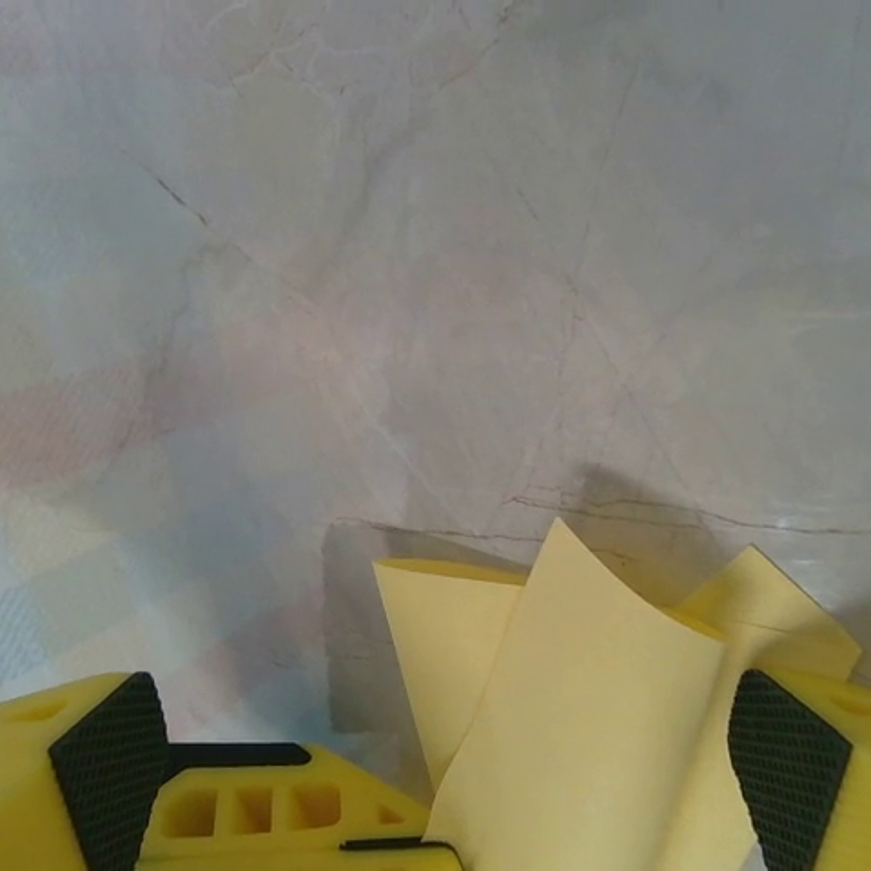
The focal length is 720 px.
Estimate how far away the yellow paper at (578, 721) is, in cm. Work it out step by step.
Physical size ≈ 3.3 cm
Edges: (489, 684), (688, 768)
Size in the image = √((688 − 489)² + (768 − 684)²) = 216 px
Distance = focal length × physical size ÷ size in the image = 720 × 3.3 ÷ 216 = 11.0 cm
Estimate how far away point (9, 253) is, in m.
0.210
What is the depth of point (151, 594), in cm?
22.8
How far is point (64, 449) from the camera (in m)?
0.237
